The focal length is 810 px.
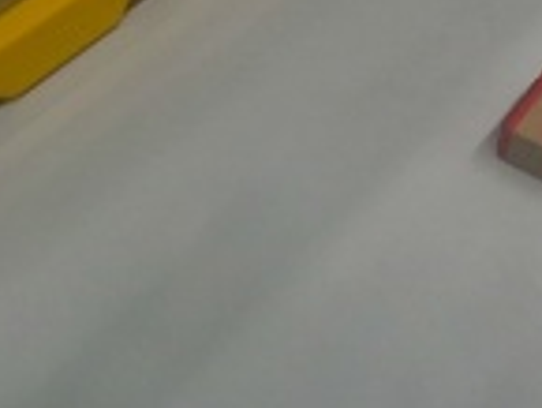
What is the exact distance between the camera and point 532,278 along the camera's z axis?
22.9 cm

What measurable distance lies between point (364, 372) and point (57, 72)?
6.05 inches

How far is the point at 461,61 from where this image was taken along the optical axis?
27.6 cm

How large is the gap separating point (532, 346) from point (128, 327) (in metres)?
0.110

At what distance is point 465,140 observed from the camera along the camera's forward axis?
10.14 inches

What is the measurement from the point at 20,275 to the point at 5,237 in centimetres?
1.6

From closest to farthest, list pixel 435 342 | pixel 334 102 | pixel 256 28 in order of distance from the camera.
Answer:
pixel 435 342 < pixel 334 102 < pixel 256 28

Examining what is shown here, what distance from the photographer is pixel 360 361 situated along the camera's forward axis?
0.220 meters

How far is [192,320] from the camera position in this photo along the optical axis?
0.231 m

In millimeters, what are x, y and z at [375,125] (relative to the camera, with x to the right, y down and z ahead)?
(34, -26, 264)

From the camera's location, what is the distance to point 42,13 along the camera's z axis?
0.274 meters

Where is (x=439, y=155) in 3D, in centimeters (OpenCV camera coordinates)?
(5.3, -1.6, 25.5)

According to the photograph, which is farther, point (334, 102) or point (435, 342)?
point (334, 102)

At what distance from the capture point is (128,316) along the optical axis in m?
0.233

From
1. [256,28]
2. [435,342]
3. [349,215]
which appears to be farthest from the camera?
[256,28]

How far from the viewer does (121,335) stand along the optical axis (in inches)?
9.05

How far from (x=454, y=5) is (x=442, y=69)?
3.2cm

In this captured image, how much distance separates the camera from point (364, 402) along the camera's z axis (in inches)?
8.41

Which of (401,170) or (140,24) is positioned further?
(140,24)

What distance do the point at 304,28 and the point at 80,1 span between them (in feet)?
0.262

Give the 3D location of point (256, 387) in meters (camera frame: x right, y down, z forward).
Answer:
(-0.004, 0.048, 0.218)

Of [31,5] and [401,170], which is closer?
[401,170]

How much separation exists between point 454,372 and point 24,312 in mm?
121
